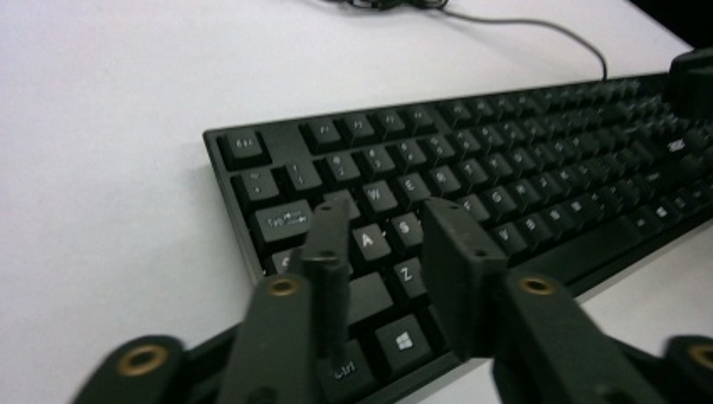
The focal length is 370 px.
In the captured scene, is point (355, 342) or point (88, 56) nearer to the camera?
point (355, 342)

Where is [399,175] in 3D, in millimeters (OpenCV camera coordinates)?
(21, -13, 176)

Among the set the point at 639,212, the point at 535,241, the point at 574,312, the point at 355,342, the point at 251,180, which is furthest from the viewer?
the point at 639,212

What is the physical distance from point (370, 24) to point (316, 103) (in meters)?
0.114

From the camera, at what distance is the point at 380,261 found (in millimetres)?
145

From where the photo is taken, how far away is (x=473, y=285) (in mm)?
73

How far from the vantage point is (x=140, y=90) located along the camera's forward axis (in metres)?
0.187

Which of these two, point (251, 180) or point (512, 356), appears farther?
point (251, 180)

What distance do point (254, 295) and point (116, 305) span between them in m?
0.091

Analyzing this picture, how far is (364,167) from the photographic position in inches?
6.72

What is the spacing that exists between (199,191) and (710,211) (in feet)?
1.012

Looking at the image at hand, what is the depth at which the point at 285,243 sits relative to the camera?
0.455 feet

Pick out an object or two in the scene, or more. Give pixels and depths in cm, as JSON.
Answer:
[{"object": "letter keys", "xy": [370, 241], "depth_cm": 14.7}]

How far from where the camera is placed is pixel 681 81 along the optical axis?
181 mm

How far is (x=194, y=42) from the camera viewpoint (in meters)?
0.219

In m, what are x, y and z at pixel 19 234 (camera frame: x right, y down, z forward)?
(-0.123, 0.012, 0.132)

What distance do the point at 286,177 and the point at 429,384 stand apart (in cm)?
10.0

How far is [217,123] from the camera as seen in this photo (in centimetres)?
18.8
